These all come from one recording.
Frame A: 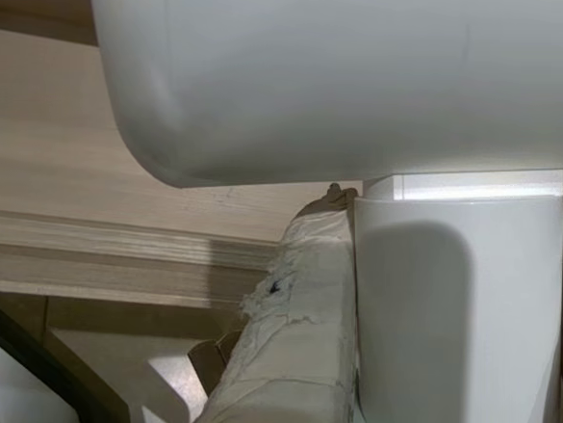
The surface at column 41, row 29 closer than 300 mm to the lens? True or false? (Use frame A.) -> false
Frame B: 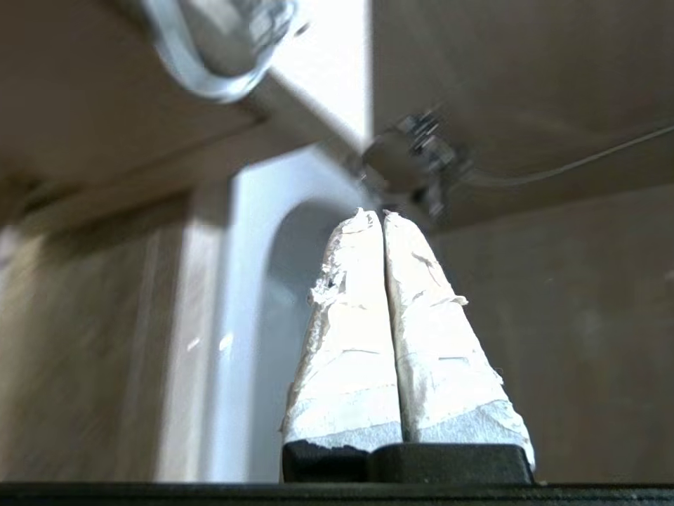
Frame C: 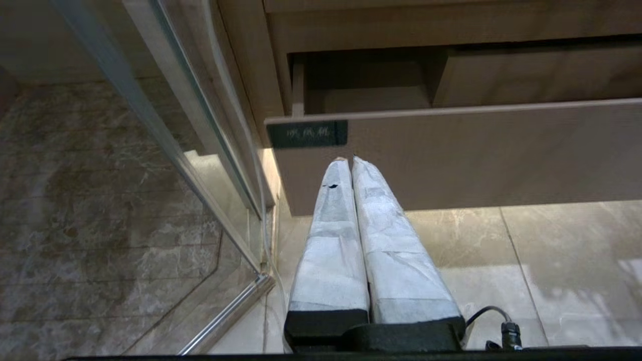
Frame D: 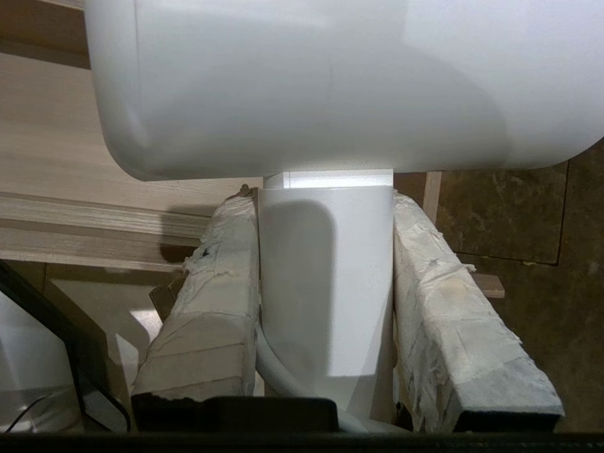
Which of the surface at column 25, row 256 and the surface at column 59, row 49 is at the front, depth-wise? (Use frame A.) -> the surface at column 25, row 256
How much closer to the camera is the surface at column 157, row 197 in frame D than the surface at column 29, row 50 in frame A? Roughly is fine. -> 88 mm
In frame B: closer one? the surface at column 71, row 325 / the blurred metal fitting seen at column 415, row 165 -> the surface at column 71, row 325
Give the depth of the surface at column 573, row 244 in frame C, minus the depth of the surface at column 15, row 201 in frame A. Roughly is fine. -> 219 mm
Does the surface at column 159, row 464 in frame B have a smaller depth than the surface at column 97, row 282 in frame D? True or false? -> true
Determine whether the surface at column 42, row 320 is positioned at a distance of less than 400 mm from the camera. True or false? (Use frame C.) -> false
